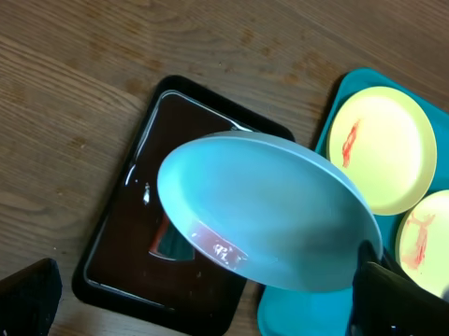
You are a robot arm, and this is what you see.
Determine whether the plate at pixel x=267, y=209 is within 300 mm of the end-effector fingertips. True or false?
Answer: true
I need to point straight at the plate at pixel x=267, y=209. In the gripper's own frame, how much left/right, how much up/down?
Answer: 51 mm to the right and 70 mm down
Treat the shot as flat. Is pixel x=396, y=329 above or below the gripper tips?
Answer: below
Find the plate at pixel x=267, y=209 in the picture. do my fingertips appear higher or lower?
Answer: lower
